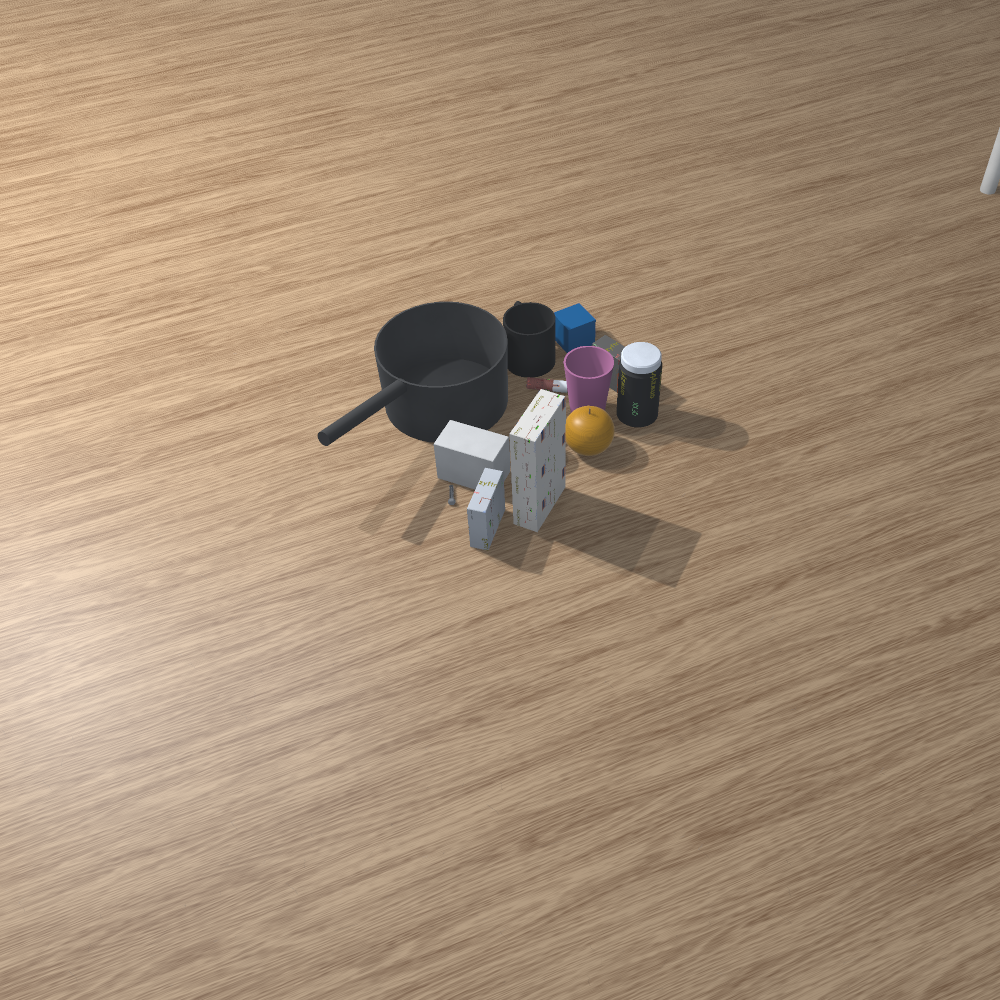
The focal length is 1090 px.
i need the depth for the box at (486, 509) 4.8 ft, roughly.
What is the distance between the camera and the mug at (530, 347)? It's roughly 5.6 ft from the lens.
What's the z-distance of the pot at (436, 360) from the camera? I'd estimate 5.8 ft.
